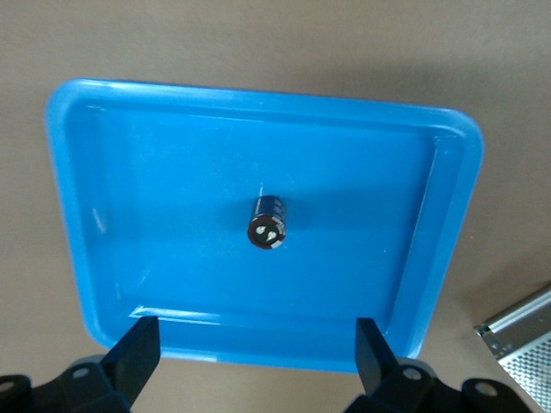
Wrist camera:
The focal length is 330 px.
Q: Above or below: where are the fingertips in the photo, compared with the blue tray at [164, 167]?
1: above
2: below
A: 2
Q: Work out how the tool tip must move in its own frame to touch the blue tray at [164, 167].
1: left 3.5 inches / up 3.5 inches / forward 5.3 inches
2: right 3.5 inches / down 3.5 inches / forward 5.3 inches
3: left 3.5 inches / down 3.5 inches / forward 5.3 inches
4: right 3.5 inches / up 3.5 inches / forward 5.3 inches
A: 1
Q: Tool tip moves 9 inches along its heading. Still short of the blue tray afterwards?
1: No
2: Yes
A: 1
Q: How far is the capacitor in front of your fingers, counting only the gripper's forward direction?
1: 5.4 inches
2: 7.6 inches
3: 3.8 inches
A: 3
